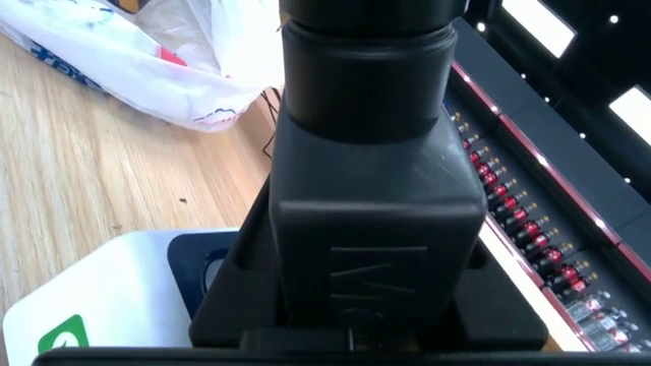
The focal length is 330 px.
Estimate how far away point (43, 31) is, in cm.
18.9
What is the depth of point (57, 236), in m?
0.15
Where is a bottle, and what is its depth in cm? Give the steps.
Position in the image: (582, 308)
Edges: (569, 314), (609, 294)
Size in the image = √((609 − 569)² + (314 − 294)²) = 45 px
Real size ≈ 22.5 cm
Distance from the camera = focal length × real size ÷ size in the image = 330 × 22.5 ÷ 45 = 165.0 cm
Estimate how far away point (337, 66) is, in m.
0.06
